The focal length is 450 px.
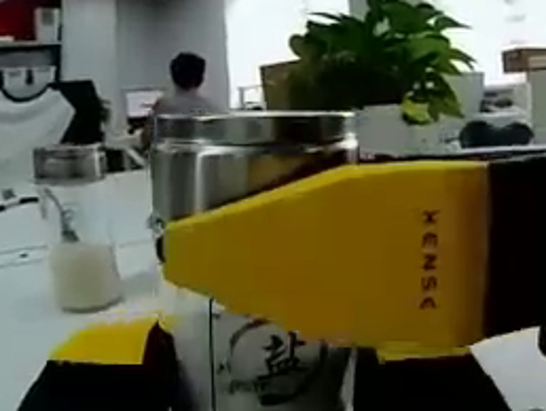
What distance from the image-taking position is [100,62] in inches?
182.85

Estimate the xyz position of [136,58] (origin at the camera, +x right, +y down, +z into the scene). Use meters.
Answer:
(-1.650, -1.728, 4.963)

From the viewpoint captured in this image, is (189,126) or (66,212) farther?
(66,212)

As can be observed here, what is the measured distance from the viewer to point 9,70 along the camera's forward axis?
13.195ft

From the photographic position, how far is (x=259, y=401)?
0.087 metres

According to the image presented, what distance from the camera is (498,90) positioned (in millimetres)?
1576

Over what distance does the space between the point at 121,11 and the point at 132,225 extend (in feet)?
16.830

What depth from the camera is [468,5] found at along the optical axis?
2147 mm

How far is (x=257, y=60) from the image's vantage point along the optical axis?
387.3 centimetres

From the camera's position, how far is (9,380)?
0.206 m

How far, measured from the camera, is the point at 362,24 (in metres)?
0.838

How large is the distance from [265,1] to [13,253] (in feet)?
12.052

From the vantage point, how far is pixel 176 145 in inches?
3.12

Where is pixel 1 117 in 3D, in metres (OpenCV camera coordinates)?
(-0.714, -0.203, 0.998)

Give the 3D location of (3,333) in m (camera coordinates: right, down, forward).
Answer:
(-0.181, 0.096, 0.257)

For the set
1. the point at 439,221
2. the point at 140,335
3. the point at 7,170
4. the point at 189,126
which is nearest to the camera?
the point at 439,221

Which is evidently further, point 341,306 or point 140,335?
point 140,335

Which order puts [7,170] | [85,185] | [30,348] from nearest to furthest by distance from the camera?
1. [30,348]
2. [85,185]
3. [7,170]

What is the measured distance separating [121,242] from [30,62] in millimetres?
4727

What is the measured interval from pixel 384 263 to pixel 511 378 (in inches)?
7.55

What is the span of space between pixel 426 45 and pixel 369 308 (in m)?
0.811

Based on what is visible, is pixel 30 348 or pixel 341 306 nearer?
pixel 341 306

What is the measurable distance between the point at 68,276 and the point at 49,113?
90.5 centimetres
